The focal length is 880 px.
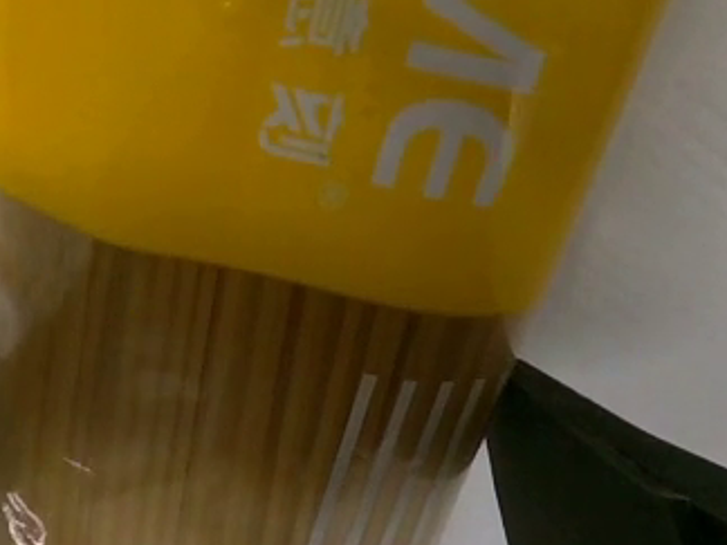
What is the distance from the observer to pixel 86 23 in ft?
0.323

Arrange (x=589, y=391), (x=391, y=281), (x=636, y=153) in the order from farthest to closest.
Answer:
1. (x=589, y=391)
2. (x=636, y=153)
3. (x=391, y=281)

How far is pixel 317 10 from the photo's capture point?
9.7 cm

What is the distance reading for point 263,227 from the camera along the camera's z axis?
0.107 m

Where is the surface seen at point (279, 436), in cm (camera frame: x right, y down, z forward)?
(-1.2, 2.3, 12.3)

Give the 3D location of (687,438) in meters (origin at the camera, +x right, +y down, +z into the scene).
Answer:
(0.058, 0.030, 0.168)

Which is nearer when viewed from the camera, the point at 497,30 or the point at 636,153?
the point at 497,30

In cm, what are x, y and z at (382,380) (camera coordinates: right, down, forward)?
(0.2, 1.4, 12.0)

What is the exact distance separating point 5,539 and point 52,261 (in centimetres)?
5.4

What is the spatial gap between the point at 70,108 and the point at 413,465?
0.228 feet

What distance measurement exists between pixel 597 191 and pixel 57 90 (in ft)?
0.274

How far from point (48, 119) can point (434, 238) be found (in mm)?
50

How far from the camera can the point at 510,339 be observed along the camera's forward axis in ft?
0.412

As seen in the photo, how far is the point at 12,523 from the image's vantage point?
135 millimetres

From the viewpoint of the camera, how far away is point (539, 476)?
12.4cm

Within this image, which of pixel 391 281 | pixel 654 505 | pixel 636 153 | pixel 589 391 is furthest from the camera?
pixel 589 391

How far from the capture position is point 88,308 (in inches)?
4.49

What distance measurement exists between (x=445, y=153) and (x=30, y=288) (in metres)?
0.058

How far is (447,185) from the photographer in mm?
107

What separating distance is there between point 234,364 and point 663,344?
7.9 cm

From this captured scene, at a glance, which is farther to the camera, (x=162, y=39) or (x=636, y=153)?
(x=636, y=153)

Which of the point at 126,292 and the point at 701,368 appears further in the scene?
the point at 701,368

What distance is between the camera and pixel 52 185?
0.107m
